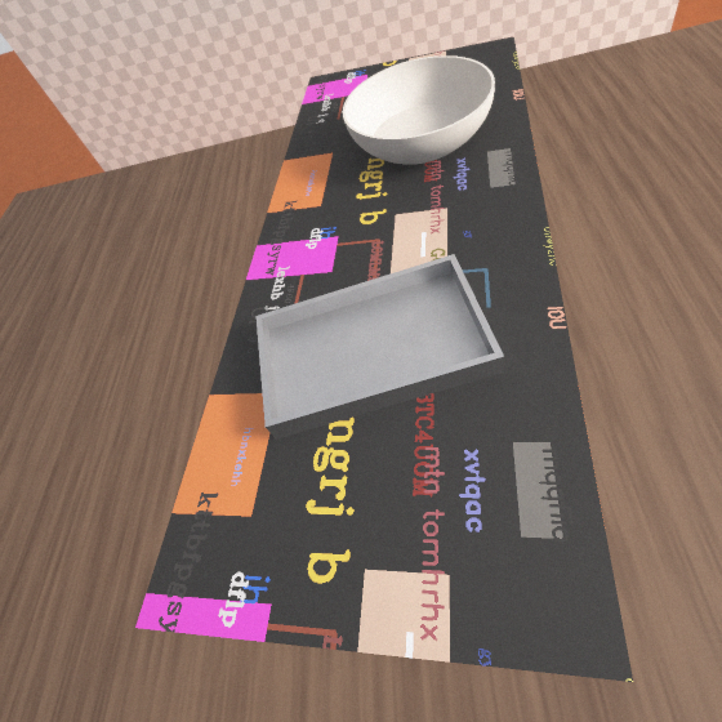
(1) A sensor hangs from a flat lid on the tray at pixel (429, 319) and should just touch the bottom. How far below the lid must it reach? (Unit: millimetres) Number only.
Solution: 13
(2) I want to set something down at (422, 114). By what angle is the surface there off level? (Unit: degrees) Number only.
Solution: 0
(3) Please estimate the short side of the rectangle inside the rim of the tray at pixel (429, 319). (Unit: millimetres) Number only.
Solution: 82
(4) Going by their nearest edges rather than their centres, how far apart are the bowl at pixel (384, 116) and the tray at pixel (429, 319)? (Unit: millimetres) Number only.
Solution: 111
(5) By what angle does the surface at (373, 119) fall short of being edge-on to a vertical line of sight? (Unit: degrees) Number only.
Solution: 43
